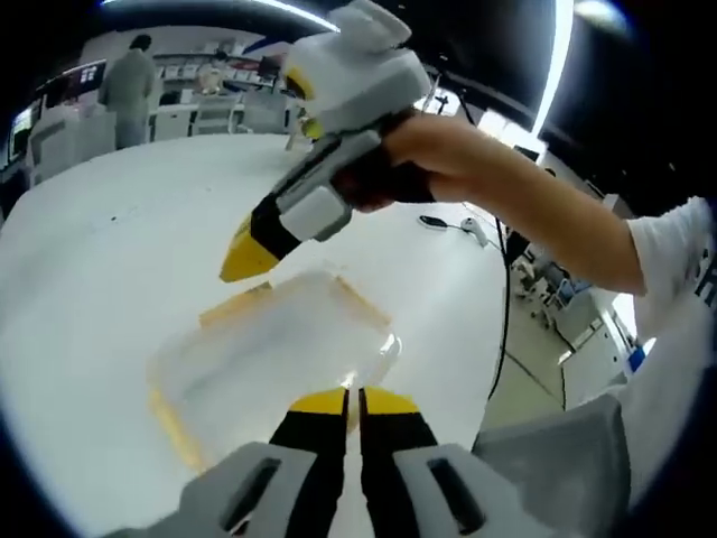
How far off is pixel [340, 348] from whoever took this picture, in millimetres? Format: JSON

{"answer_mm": 249}

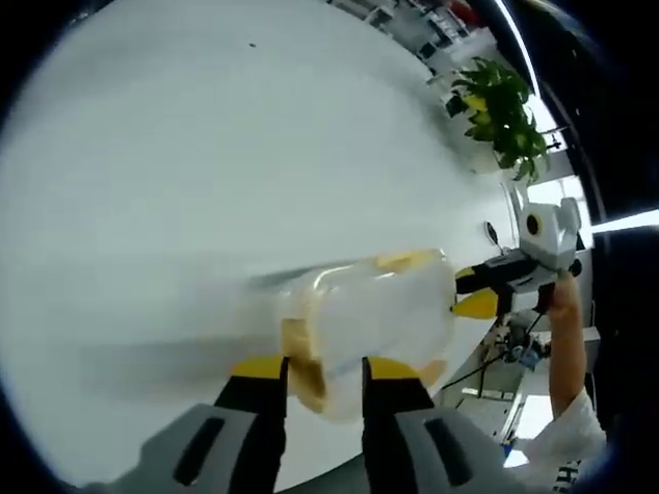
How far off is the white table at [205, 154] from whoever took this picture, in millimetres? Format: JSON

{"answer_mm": 161}

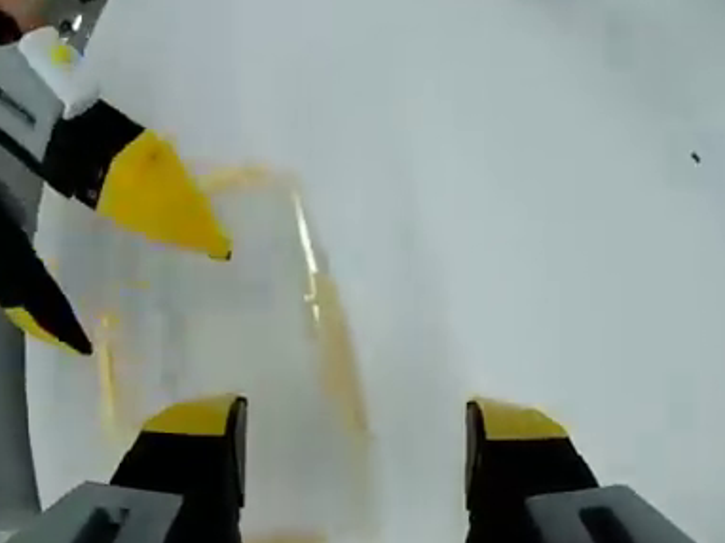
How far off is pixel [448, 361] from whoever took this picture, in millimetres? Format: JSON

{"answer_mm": 230}

